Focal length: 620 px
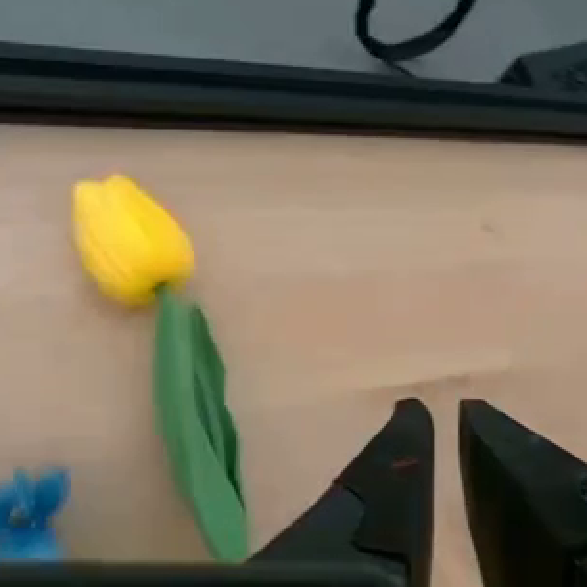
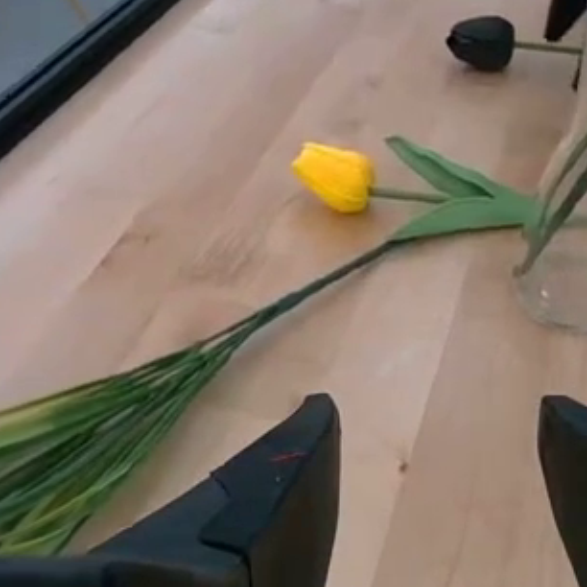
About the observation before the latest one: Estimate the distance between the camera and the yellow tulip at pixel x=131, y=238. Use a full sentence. The yellow tulip at pixel x=131, y=238 lies at roughly 8.1 inches from the camera.
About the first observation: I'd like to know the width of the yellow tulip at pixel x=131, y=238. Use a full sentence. The estimated width of the yellow tulip at pixel x=131, y=238 is 1.3 inches.
